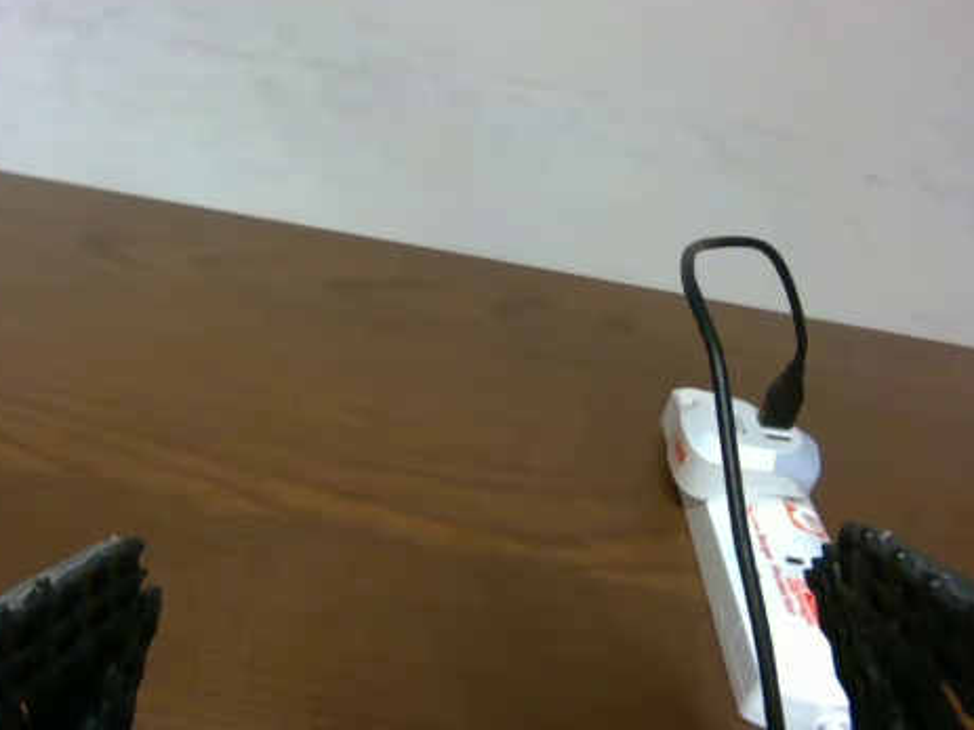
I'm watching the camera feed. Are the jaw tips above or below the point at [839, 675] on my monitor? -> above
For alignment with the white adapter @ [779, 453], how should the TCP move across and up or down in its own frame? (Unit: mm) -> 150 right, 112 down
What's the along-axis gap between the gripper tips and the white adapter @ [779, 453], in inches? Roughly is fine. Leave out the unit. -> 8
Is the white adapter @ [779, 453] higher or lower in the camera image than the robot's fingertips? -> higher
